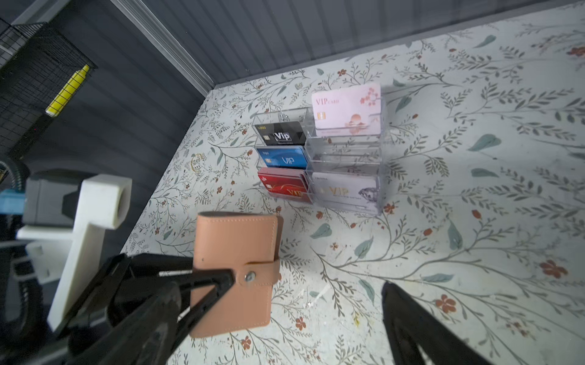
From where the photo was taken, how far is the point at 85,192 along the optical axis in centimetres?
13.0

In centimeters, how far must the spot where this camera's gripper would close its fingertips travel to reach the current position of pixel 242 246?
9.2

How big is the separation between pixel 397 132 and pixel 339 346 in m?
0.281

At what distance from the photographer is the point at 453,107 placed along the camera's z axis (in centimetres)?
28.6

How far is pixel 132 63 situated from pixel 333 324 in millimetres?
775

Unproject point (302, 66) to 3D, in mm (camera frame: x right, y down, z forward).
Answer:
(55, -278, 545)

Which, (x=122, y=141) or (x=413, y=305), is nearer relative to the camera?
(x=413, y=305)

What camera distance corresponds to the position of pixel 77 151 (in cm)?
52.1

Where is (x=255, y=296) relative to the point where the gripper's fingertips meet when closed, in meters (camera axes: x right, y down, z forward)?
(-0.023, 0.052, 0.095)

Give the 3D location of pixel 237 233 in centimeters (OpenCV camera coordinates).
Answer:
(-3.8, 4.5, 17.6)

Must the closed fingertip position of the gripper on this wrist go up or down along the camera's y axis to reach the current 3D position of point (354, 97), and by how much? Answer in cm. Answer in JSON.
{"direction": "up", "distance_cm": 14.2}

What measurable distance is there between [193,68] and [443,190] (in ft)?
2.581

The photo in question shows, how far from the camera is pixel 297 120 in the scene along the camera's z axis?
288mm

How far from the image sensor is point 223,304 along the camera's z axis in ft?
0.597

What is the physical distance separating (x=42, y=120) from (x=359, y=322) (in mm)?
601

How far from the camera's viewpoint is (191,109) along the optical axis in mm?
750

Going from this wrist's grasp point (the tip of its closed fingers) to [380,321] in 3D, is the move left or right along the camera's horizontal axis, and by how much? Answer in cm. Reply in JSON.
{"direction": "right", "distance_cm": 11.0}

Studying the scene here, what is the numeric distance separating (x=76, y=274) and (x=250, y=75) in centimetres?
65.7

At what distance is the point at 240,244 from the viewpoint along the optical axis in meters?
0.179

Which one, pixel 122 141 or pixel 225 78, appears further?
pixel 225 78

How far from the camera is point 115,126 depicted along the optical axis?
579 millimetres

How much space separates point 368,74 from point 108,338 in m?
0.458

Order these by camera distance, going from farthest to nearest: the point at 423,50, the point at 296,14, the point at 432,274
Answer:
the point at 296,14
the point at 423,50
the point at 432,274

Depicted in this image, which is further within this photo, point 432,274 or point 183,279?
point 432,274

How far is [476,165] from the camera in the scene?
0.244 metres

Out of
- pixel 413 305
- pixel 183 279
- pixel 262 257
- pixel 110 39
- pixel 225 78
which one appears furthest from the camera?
pixel 225 78

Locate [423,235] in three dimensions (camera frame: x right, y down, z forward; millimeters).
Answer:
(166, 63, 240)
